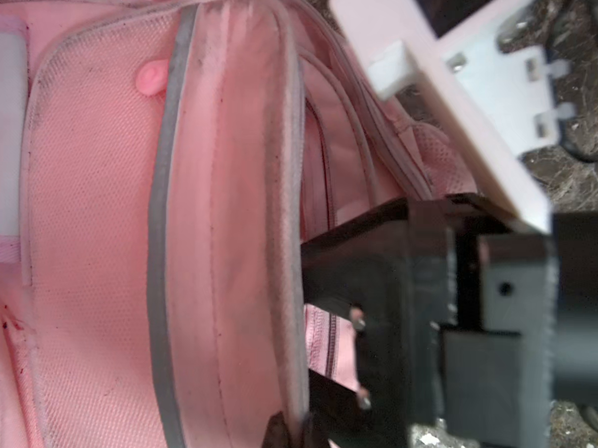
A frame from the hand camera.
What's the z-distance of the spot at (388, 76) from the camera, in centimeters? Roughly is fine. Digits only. 10
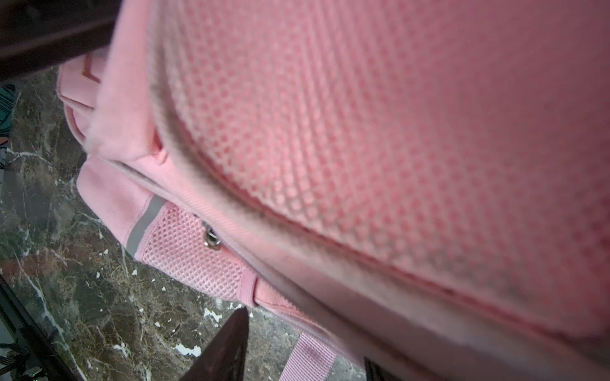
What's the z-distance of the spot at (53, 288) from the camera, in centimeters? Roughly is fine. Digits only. 29
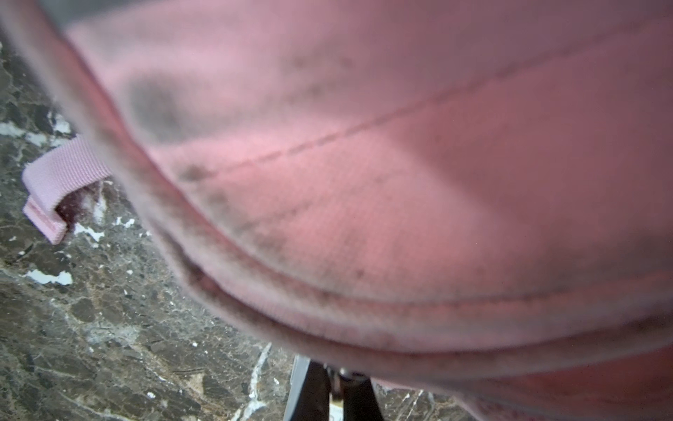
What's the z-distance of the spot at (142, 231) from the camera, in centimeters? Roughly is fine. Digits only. 14
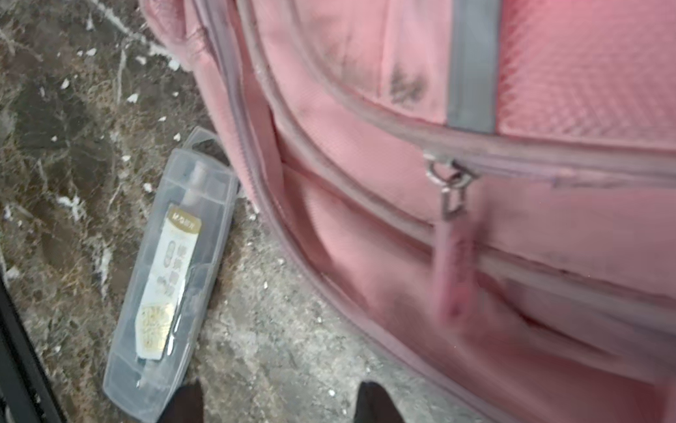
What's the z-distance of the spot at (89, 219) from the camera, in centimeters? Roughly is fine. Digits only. 26
